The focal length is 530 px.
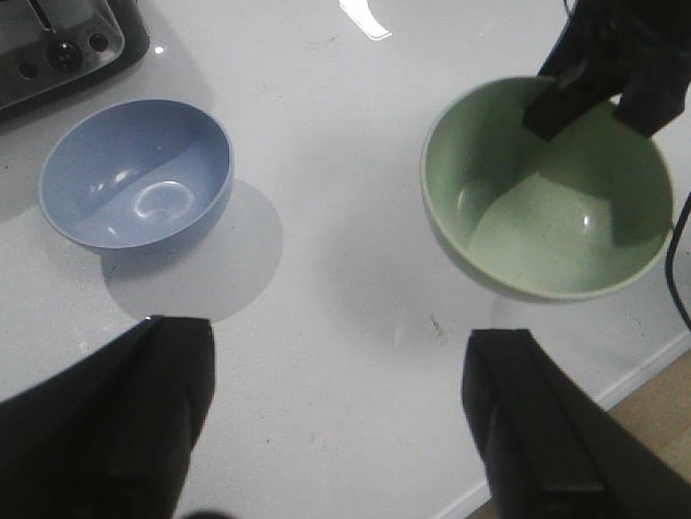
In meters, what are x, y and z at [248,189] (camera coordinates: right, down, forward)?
(-0.079, -0.057, 0.434)

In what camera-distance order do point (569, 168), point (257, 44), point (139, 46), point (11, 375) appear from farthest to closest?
point (257, 44), point (139, 46), point (11, 375), point (569, 168)

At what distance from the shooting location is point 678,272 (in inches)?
15.21

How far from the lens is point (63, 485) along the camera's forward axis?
73 mm

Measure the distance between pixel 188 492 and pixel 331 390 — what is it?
0.102 metres

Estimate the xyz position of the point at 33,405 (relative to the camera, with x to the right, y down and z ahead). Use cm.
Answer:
(-4.4, 2.1, 7.7)

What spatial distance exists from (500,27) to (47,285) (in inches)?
18.16

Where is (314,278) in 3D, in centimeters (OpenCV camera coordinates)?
(-2.2, 1.4, 39.2)

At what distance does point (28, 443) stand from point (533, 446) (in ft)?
0.222

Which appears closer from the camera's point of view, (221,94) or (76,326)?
(76,326)

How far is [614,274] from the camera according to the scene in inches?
11.36

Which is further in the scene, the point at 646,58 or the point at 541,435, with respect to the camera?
the point at 646,58

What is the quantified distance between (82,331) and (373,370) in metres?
0.204

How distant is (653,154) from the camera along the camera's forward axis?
0.939ft

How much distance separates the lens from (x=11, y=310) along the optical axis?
0.387 m

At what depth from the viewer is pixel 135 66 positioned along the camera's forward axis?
50.9cm

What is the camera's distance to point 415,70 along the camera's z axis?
0.495m

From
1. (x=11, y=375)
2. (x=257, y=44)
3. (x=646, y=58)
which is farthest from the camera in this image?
(x=257, y=44)

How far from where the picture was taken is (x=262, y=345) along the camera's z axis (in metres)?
0.368

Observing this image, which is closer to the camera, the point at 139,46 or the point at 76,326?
the point at 76,326

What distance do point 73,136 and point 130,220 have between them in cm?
7.3

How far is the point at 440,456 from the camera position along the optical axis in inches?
13.05
